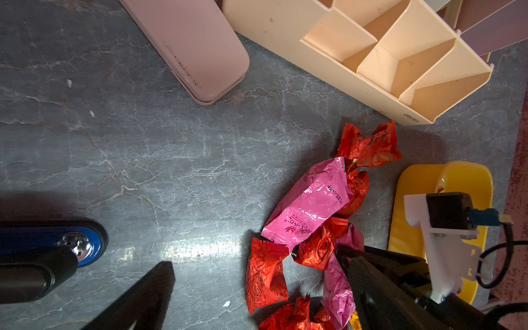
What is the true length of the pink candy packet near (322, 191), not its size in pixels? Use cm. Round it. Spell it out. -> Twelve centimetres
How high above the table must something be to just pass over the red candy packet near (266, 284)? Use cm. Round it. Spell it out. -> Three centimetres
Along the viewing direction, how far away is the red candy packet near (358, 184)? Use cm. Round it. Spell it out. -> Twenty-five centimetres
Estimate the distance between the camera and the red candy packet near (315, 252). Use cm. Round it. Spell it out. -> Twenty-three centimetres
